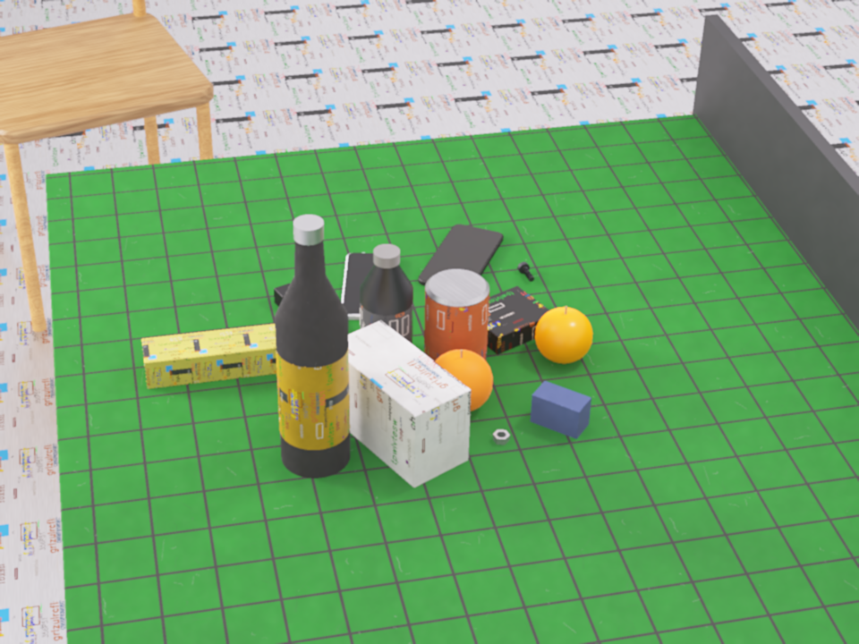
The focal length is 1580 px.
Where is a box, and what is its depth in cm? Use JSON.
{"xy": [209, 356], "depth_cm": 181.2}
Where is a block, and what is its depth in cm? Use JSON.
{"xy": [560, 410], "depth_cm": 175.0}
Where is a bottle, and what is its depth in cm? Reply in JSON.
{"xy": [312, 362], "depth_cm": 160.8}
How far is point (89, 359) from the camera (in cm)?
186.5
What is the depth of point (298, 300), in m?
1.584
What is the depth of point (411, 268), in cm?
203.4
